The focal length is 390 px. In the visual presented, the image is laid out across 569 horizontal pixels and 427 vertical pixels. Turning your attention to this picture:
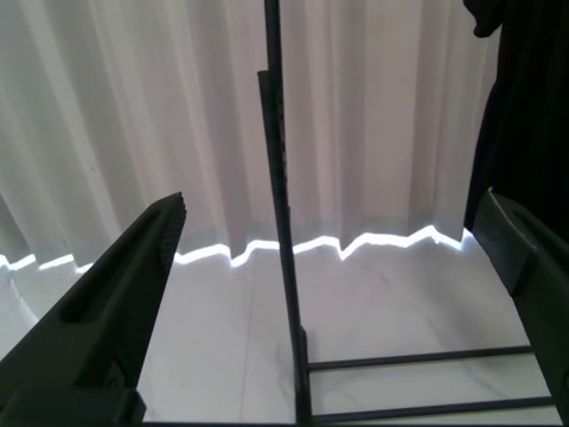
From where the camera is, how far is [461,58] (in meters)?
1.17

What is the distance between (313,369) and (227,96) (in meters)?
0.84

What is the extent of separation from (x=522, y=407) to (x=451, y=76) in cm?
94.3

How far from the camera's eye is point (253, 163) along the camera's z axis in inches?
53.36

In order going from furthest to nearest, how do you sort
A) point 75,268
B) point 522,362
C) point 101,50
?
point 75,268 → point 101,50 → point 522,362

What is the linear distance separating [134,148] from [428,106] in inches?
38.88

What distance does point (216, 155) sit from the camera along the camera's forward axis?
4.297 ft

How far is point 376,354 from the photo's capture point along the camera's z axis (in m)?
0.99

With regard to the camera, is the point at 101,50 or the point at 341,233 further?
the point at 341,233

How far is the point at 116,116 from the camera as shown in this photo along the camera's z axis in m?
1.24

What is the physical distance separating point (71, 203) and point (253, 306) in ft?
2.45

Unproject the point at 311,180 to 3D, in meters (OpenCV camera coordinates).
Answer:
(0.098, -0.118, 1.394)

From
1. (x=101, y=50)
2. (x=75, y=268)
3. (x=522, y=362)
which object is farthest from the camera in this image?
(x=75, y=268)

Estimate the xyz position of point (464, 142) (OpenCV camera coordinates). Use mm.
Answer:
(630, -247, 1322)

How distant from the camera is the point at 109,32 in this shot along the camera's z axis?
43.92 inches

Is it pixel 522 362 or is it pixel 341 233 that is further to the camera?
pixel 341 233

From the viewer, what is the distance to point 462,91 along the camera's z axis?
1225mm

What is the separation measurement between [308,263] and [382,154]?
1.512 ft

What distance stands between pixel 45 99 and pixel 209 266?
2.381 feet

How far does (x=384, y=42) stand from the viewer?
44.98 inches

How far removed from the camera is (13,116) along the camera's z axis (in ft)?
3.98

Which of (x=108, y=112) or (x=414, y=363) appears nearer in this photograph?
(x=414, y=363)

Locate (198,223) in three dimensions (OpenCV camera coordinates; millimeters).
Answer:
(-322, 38, 1469)
